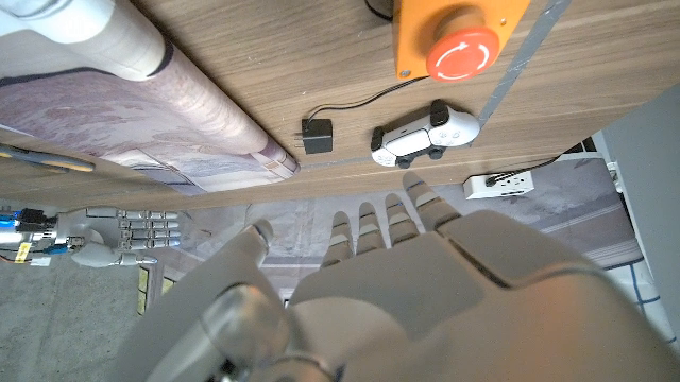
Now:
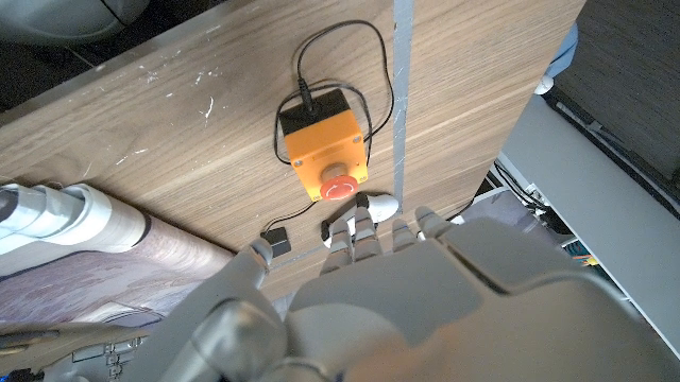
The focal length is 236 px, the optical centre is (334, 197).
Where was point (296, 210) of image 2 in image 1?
[353, 101]
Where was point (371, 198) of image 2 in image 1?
[452, 112]
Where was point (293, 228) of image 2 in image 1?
[341, 125]
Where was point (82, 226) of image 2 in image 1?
[71, 11]
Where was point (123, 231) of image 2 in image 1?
[134, 47]
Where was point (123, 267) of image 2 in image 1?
[144, 110]
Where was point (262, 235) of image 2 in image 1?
[304, 122]
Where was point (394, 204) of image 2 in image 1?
[475, 129]
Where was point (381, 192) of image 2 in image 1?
[465, 109]
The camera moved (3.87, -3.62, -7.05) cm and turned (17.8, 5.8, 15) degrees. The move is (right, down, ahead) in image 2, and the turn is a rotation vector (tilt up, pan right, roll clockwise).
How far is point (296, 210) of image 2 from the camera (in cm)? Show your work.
In image 1: (353, 101)
Lens distortion: small, but non-square pixels can throw off triangulation
Depth by eye ~ 40.7 cm
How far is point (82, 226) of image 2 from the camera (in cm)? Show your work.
In image 1: (71, 11)
Lens distortion: small, but non-square pixels can throw off triangulation
Depth by eye ~ 21.7 cm
